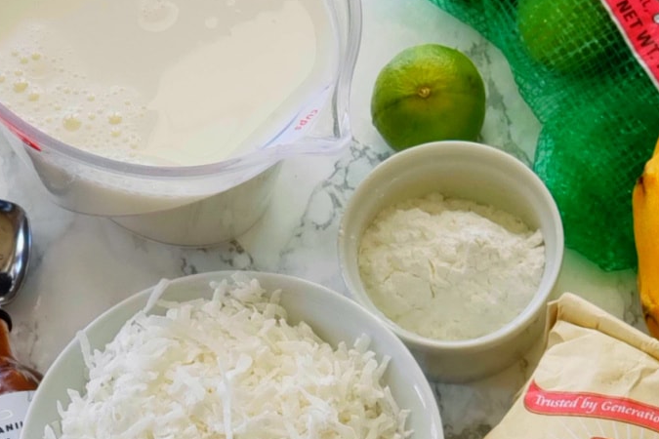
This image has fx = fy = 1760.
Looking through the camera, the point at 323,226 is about 21.7in away.
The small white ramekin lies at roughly 20.7in from the camera.
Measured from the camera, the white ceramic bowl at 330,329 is 19.9in away.
